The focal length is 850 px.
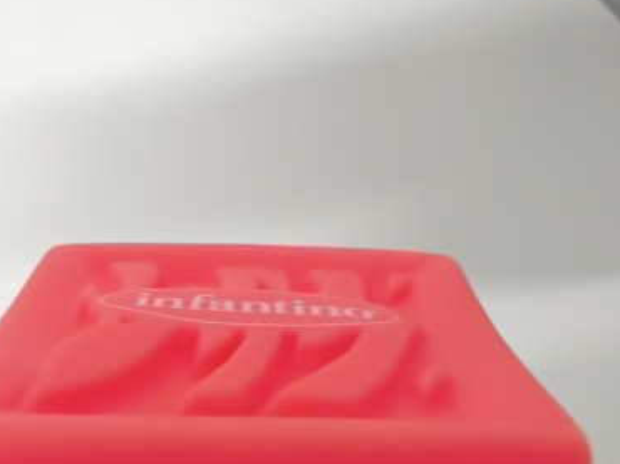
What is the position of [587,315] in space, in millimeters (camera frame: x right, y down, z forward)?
(73, 22, 227)

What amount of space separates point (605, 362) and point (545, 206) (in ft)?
0.155

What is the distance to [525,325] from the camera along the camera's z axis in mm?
227

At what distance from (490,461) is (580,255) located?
0.162 meters

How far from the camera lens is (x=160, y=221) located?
0.216 m

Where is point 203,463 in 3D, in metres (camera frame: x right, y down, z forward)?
(-0.009, 0.019, 0.068)

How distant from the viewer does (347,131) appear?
21.2 cm

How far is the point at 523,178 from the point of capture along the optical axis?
21.7 centimetres

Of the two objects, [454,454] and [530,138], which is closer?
[454,454]

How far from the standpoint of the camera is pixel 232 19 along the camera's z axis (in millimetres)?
204

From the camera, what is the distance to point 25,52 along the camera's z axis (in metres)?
0.203

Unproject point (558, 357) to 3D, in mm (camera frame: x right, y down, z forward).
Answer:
(66, 34, 230)

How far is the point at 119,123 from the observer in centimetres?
20.9

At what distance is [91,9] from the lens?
0.202 m

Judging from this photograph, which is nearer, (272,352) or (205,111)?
(272,352)

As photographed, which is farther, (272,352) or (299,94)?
(299,94)

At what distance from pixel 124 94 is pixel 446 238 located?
0.089m

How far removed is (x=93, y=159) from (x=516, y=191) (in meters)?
0.107

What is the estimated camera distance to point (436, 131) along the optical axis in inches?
8.38

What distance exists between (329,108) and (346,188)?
0.81 inches
